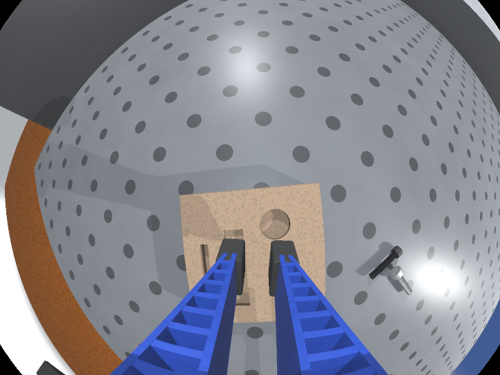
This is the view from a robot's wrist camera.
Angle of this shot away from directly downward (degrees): 9 degrees
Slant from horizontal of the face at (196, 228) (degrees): 0 degrees
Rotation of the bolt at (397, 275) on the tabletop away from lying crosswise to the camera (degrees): 47 degrees
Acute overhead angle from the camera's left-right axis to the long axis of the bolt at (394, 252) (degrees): 33 degrees
